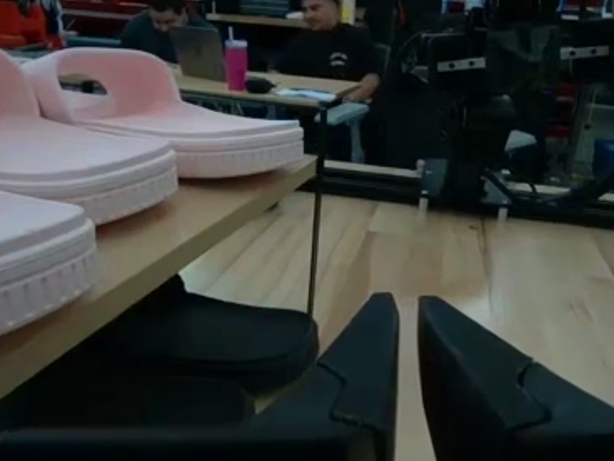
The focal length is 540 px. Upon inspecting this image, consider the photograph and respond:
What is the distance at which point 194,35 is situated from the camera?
2.175 metres

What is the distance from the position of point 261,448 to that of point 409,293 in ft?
1.607

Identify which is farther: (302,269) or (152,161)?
(302,269)

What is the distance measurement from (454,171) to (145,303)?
1.516 ft

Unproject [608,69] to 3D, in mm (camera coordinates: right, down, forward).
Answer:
(311, -167, 527)

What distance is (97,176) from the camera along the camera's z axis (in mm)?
228

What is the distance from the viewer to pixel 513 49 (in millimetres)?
528

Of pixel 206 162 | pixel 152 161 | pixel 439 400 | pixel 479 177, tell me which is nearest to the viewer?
pixel 439 400

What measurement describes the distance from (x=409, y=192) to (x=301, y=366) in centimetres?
44.5

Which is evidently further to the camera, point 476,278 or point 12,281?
point 476,278

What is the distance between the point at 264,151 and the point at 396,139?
5.867 ft

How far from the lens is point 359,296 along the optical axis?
50.4 cm

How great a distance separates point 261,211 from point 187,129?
6.1cm

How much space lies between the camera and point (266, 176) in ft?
1.077

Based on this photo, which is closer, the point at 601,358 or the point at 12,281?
the point at 12,281

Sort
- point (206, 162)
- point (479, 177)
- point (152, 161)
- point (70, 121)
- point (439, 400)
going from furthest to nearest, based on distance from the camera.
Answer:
point (479, 177) → point (70, 121) → point (206, 162) → point (152, 161) → point (439, 400)

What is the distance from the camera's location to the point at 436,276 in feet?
1.785

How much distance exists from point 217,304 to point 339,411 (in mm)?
373

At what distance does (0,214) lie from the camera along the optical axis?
17.3 centimetres

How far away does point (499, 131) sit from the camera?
68.3 cm

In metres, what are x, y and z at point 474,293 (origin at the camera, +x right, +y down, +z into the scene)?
(0.164, 0.061, 0.514)

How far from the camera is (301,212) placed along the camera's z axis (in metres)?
0.710

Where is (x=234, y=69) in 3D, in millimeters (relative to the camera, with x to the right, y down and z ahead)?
(-269, -609, 2077)
